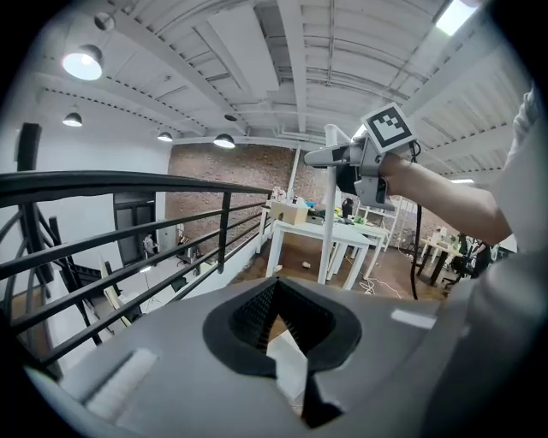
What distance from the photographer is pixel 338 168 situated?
0.805 ft

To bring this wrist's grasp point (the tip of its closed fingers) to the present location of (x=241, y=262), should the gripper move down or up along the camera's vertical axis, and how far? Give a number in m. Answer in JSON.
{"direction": "down", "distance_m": 0.532}

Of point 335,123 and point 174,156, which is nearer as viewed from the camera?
point 335,123

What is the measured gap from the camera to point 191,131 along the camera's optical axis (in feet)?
14.519

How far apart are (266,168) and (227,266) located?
336.7 centimetres

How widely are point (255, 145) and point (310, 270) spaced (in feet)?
13.086

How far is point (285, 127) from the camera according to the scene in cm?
351.0

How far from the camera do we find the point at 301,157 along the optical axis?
3.700m

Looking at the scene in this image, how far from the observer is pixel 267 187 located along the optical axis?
4.048 m

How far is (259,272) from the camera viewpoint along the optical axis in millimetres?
1523

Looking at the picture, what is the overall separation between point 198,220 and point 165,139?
3.180 metres

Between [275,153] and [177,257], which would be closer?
[275,153]

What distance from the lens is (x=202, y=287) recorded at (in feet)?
3.126

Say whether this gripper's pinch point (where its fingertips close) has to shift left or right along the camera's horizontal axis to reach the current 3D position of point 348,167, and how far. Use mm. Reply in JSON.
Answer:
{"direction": "right", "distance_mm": 135}

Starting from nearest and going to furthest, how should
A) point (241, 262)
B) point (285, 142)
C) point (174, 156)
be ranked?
point (241, 262) < point (285, 142) < point (174, 156)

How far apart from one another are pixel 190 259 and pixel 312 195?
5.424m

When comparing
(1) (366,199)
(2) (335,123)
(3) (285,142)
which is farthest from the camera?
(3) (285,142)

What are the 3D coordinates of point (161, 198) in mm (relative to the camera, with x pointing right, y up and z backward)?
(-5263, 760, -4892)

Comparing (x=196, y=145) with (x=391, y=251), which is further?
(x=196, y=145)

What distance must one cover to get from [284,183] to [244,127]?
2252 mm

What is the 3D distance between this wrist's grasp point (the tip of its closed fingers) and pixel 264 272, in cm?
158.3

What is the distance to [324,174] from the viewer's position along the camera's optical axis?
3637mm

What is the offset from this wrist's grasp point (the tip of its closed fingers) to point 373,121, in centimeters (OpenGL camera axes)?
(13.6, 19.1, -2.6)

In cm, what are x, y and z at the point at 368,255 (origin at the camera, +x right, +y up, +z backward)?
(222.5, -95.4, -260.9)

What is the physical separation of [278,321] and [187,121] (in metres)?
5.537

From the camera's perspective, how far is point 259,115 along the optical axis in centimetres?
306.4

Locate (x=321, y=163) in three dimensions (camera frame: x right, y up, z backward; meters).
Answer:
(0.086, 0.094, -0.220)
